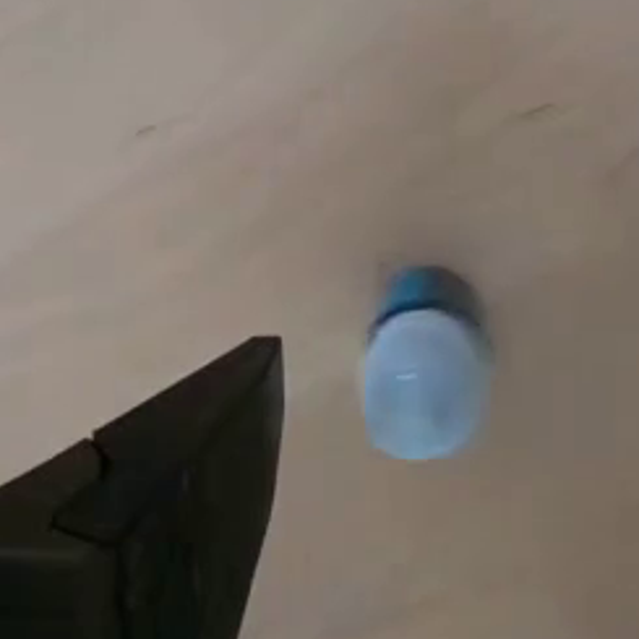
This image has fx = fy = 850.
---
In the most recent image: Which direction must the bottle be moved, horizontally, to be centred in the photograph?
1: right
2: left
2
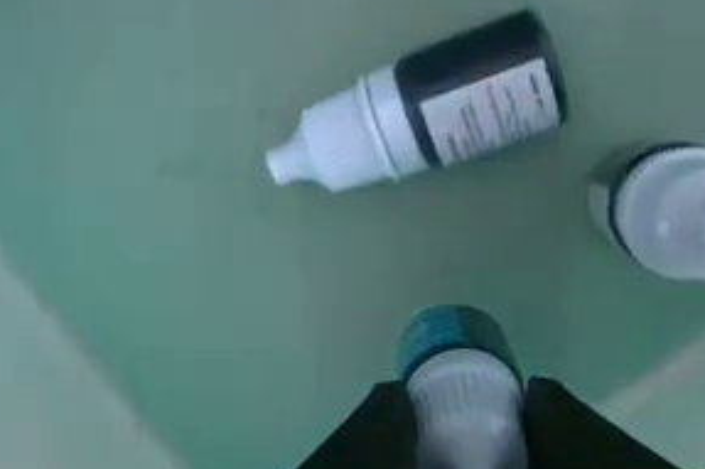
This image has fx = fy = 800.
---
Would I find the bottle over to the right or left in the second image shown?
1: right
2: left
1
